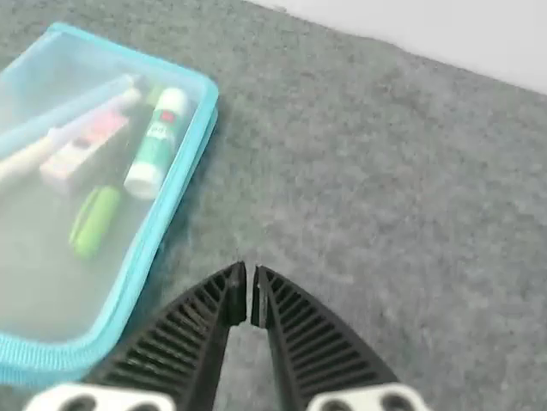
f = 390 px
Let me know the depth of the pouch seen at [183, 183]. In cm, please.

23.5 cm

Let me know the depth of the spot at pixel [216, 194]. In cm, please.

25.0 cm

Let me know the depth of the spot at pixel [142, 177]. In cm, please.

22.7 cm

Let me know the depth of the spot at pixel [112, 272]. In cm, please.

20.2 cm

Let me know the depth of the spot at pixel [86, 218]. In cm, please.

21.7 cm

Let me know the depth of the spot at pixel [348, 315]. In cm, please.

21.7 cm

